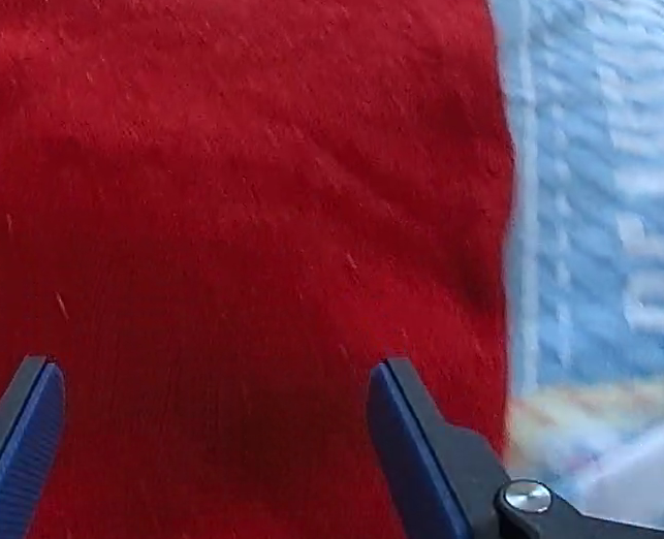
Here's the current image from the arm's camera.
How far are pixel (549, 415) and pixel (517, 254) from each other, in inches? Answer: 1.7 inches.
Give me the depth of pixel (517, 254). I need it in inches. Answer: 6.6 inches.
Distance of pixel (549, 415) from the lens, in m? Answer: 0.149 metres.
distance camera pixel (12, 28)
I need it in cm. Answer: 17.1 centimetres.
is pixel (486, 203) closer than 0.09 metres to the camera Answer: No.
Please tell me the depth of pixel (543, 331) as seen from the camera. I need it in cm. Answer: 15.9 centimetres.
